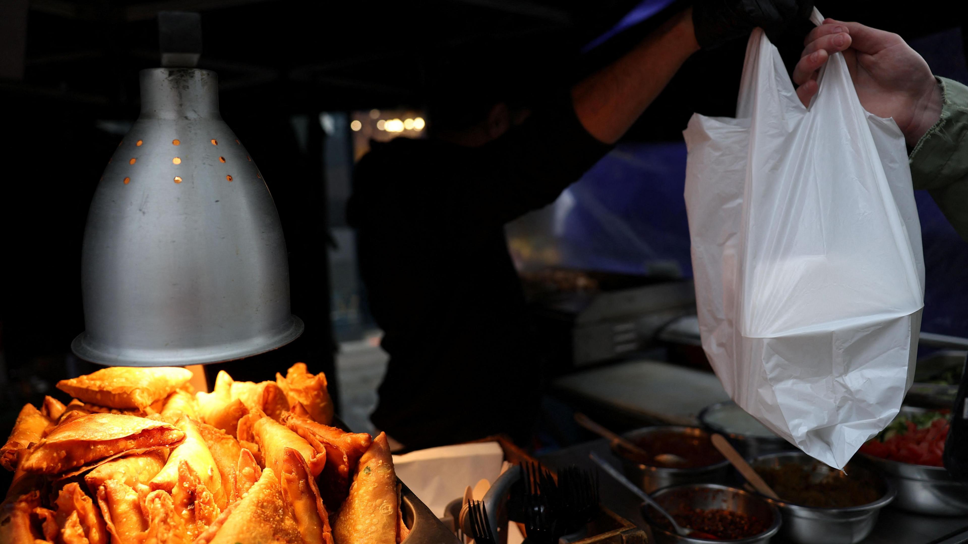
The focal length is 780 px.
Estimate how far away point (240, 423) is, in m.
0.739
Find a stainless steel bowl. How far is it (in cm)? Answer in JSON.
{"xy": [664, 473], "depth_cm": 96.3}
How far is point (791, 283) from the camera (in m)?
0.688
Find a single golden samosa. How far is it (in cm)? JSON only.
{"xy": [98, 442], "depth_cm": 63.1}
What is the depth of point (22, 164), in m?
1.389
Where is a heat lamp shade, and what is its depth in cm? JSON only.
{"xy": [182, 239], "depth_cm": 57.6}
